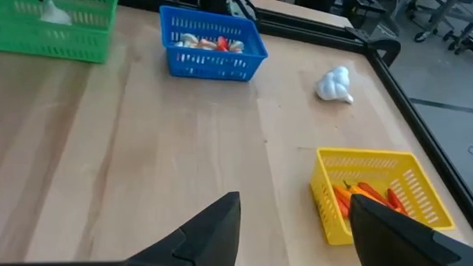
Operator: Suppose a camera move to centre the yellow tray at (x=381, y=194) is too large. Which side of centre will the yellow tray at (x=381, y=194) end up on, left or right?
Robot: left
Operator: Would turning the camera left swing it away from or toward the yellow tray at (x=381, y=194)?
Robot: away from
